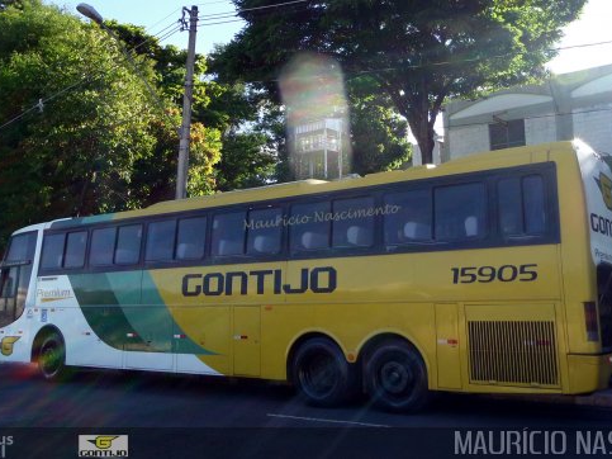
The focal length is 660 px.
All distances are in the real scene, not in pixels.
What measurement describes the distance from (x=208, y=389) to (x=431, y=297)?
5221mm

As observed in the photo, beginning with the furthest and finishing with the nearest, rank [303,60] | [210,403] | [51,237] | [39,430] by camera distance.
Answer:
[303,60]
[51,237]
[210,403]
[39,430]

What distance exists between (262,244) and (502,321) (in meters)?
4.12

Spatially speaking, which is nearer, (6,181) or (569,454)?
(569,454)

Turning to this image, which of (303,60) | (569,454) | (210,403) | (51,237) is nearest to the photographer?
(569,454)

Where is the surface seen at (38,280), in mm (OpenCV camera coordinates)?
(-5686, 1093, 14197)

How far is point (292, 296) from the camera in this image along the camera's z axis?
33.2 feet

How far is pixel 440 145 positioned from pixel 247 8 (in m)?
16.6

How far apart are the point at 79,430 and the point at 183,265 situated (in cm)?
392

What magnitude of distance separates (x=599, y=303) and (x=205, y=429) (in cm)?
503

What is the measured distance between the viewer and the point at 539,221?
26.2 feet

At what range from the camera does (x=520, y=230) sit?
26.6 ft

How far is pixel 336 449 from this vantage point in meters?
6.88

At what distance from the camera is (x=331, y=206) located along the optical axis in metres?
9.95

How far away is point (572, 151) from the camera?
7993 mm

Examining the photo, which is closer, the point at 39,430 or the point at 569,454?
the point at 569,454

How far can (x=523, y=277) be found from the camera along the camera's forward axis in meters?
7.94

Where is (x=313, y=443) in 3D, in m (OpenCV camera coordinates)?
(0.08, 2.34, 7.23)

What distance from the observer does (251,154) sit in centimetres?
3329

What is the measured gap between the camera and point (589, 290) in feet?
24.7

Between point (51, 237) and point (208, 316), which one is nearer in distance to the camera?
point (208, 316)

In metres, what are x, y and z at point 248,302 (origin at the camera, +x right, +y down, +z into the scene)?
(-0.92, 1.17, 10.63)

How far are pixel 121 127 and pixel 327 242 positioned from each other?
11.9 m
